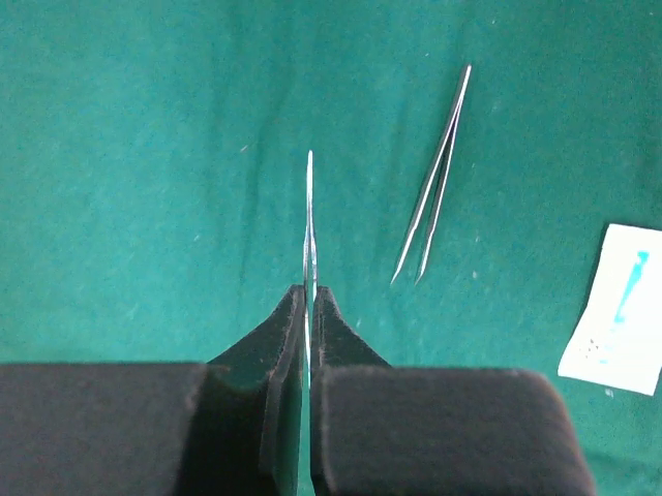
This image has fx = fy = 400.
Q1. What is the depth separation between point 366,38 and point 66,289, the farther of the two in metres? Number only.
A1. 0.057

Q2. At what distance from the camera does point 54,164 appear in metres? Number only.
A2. 0.225

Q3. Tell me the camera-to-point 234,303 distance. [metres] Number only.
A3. 0.241

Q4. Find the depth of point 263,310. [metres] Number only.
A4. 0.241

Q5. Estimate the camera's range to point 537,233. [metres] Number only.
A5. 0.212

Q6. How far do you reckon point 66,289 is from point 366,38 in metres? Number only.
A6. 0.229

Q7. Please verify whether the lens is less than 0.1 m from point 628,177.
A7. No.

